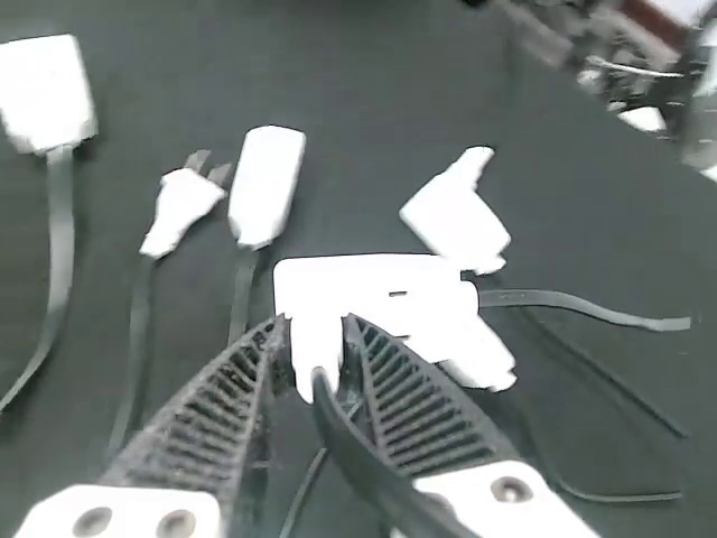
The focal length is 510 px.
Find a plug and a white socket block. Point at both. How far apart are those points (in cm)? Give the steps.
Plug: pixel (180, 206), depth ≈ 25.1 cm
White socket block: pixel (370, 304), depth ≈ 13.8 cm
Gap in the image plane ≈ 9.7 cm
Depth gap = 25.1 − 13.8 = 11.3 cm
Distance = √(gap in the image plane² + depth gap²) = √(9.7² + 11.3²) = 14.9 cm
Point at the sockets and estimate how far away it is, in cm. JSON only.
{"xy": [45, 91], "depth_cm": 24.0}
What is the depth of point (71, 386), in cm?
22.1
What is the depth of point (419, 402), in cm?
9.8
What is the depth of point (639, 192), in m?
0.343
